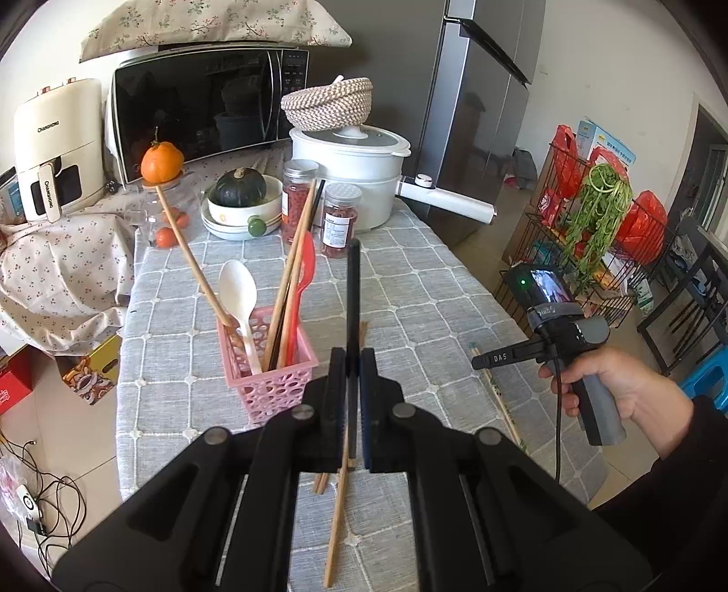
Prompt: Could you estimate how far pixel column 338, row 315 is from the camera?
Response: 39.0 cm

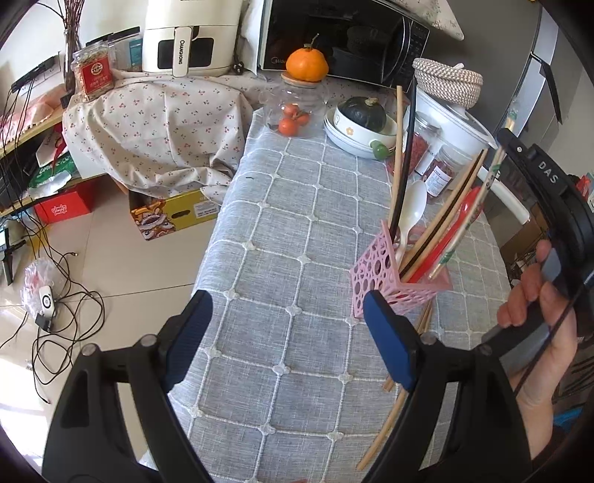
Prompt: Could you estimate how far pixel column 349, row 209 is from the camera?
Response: 35.3 cm

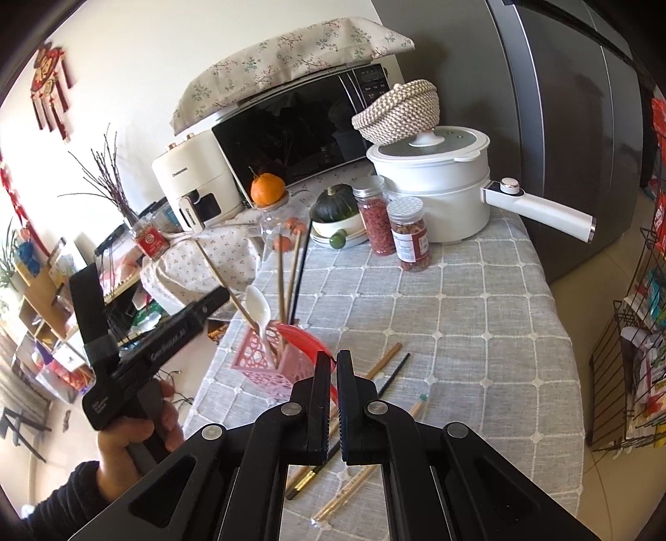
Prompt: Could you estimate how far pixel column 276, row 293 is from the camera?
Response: 51.7 cm

